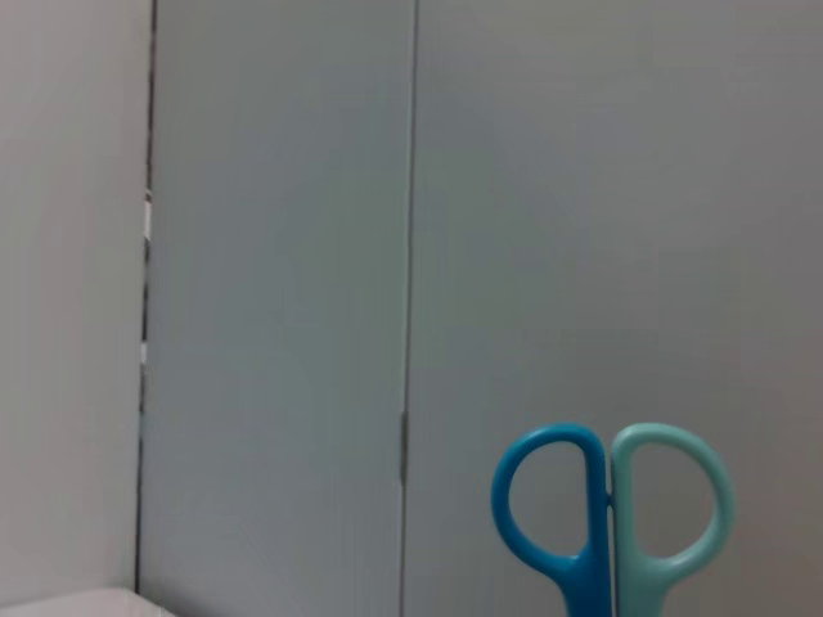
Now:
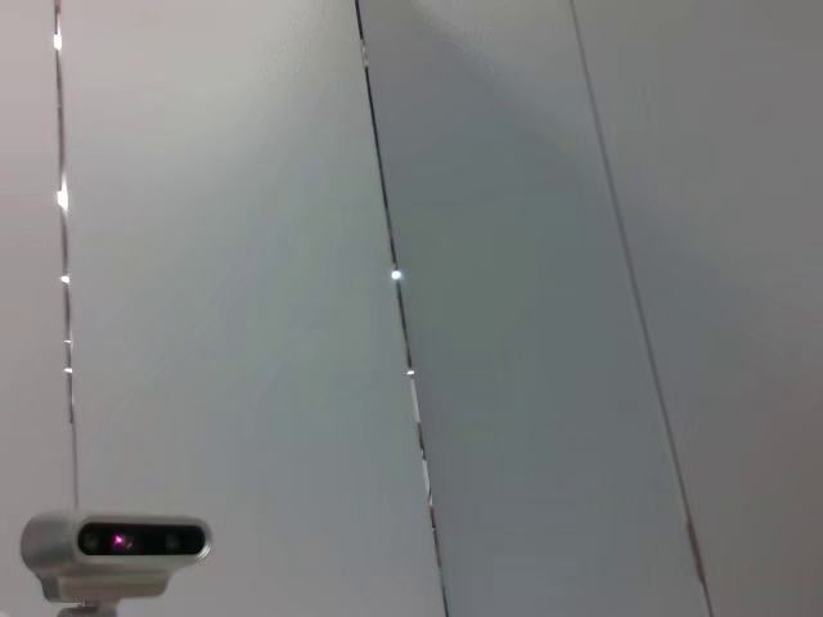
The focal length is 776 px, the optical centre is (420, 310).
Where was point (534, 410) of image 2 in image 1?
[273, 248]
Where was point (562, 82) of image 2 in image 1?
out of view
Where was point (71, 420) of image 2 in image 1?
out of view
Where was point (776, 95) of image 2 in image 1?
out of view
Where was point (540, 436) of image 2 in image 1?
[274, 281]
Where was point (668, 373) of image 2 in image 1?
[424, 235]
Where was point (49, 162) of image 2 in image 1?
out of view
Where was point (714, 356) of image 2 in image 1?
[479, 226]
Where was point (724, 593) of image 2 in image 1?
[425, 501]
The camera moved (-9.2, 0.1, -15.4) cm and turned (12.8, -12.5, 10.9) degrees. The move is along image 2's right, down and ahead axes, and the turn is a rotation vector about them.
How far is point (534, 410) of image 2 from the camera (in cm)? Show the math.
In image 1: (273, 248)
Lens distortion: small
Corrected for the turn = (273, 248) rotated by (-12.8, 12.5, -10.9) degrees = (451, 434)
Shift in x = 451 - 534 = -83 px
Pixels from centre = 451 - 420 = 31 px
Depth = (focal length * move right - pixels from centre * move ahead) / shift = (776 * (-9.2) - 31 * (-15.4)) / (-83) = (-7139.2 - (-477.4)) / (-83) = -6661.8 / (-83) = 80.3 cm
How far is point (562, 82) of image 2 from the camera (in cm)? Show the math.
In image 1: out of view, so can't triangulate
Estimated depth: about 78.0 cm
